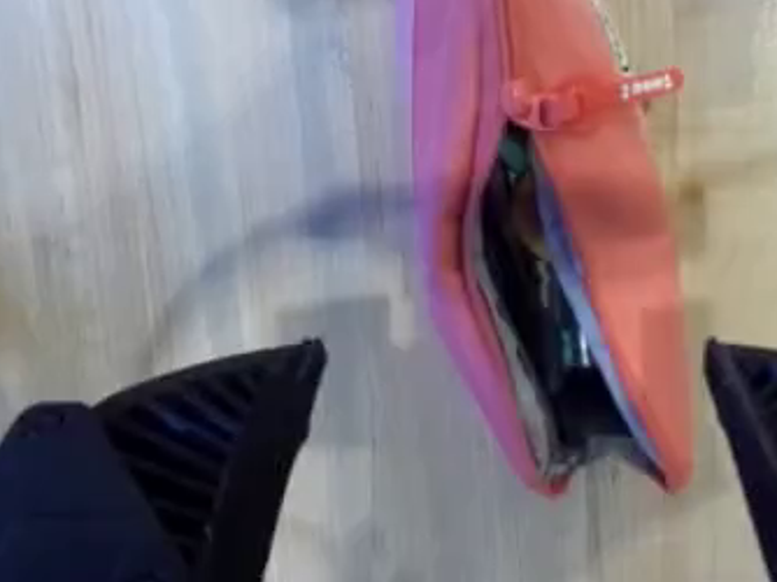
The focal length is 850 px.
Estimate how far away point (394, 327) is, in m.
0.372
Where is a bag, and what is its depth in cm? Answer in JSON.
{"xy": [540, 206], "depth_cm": 29.0}
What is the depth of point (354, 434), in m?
0.379
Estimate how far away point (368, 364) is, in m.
0.374
